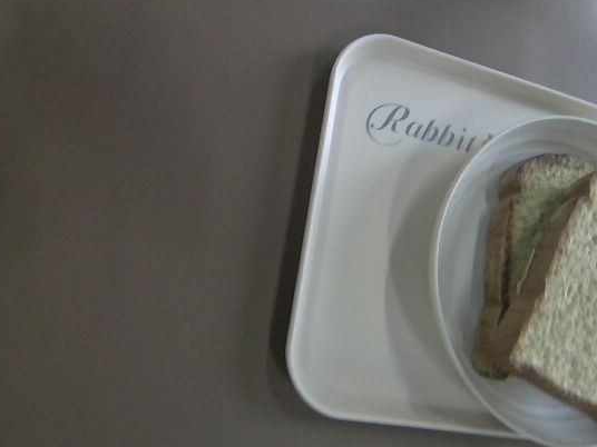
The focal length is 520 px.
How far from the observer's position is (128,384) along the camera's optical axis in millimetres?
249

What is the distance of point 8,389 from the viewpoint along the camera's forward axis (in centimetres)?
23.4

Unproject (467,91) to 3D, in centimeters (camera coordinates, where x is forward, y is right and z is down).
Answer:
(32.8, 10.7, -8.4)

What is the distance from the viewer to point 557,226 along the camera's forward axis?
0.305 metres

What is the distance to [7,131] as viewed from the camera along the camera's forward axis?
24.2 centimetres

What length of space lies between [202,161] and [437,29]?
0.575 feet

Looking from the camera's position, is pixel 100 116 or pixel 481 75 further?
pixel 481 75

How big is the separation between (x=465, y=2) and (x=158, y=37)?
0.653 feet

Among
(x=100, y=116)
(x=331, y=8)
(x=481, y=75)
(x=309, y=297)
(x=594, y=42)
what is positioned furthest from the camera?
(x=594, y=42)

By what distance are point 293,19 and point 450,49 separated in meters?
0.106

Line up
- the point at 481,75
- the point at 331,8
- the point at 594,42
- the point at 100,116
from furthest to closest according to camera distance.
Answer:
the point at 594,42
the point at 481,75
the point at 331,8
the point at 100,116

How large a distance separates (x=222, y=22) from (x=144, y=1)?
4.2cm

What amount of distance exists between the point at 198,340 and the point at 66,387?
0.208 feet

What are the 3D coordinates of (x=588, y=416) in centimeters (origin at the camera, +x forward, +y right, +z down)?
(29.6, 16.4, 10.9)

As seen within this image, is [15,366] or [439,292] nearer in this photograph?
[15,366]

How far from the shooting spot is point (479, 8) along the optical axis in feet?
1.110

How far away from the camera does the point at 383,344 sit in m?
0.290

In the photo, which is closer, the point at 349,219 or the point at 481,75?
the point at 349,219

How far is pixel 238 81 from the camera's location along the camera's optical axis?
11.06 inches

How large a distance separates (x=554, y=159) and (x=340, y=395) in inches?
7.95

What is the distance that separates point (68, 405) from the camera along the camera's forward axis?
241mm

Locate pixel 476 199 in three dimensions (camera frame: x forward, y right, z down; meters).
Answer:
(0.319, 0.109, -0.015)

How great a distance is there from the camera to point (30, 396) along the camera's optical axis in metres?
0.236
